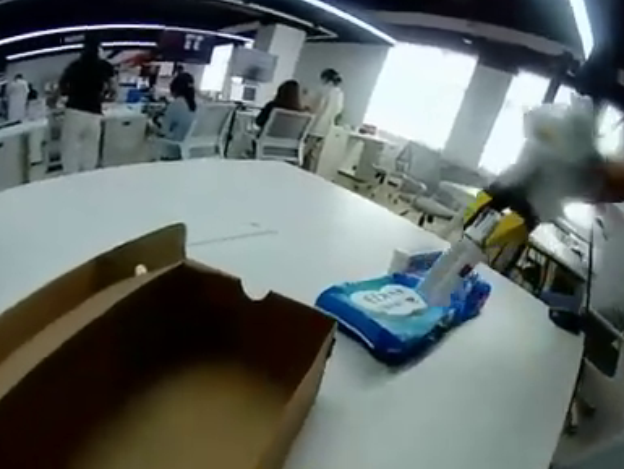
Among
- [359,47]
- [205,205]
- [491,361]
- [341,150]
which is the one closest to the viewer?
[491,361]

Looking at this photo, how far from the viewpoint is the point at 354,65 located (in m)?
4.85

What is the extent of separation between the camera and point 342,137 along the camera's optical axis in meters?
3.96

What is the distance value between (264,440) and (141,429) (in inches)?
4.04

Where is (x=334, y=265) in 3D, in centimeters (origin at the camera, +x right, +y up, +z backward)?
(3.7, -5.1, -55.8)

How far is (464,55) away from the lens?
12.736 ft

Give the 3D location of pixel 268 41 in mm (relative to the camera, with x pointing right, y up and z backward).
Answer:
(-807, 3223, -4960)

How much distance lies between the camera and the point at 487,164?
3872 mm

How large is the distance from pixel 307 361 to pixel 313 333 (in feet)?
0.09

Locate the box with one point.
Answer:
[120, 400]

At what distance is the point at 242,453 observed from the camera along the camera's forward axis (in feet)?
0.70

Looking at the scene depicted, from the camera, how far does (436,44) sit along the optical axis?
406.5cm

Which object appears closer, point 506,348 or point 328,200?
point 506,348

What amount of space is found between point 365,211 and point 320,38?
5.34 meters

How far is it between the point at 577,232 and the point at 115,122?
10.632 feet

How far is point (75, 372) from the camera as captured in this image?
187 millimetres

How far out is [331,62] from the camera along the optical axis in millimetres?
5053

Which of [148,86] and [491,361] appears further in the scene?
[148,86]
